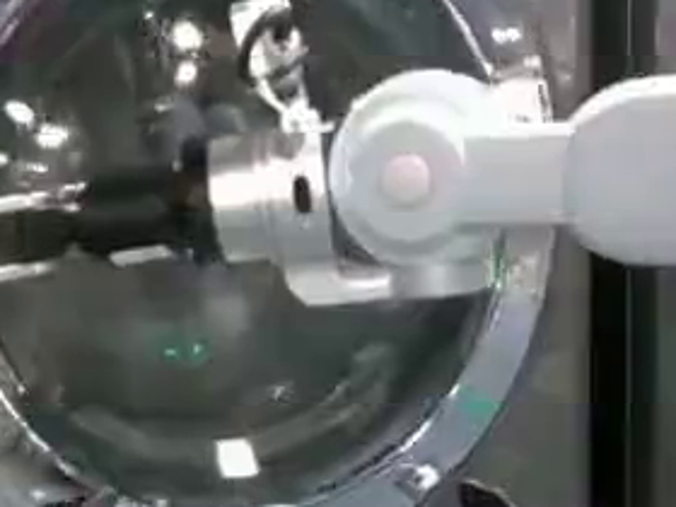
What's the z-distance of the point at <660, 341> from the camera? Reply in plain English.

That's 31.1 inches.

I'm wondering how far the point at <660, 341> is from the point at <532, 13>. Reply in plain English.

Around 13.0 inches, point to point.

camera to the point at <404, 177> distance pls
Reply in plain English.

It's roughly 13.5 inches from the lens.

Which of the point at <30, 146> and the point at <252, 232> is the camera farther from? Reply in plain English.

My answer is the point at <30, 146>.

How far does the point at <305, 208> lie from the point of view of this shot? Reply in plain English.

That's 14.5 inches.

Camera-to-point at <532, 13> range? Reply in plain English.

28.4 inches, roughly.

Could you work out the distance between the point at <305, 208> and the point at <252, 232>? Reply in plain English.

Roughly 1.2 inches.

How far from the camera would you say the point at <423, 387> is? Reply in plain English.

The camera is 26.4 inches from the point at <423, 387>.

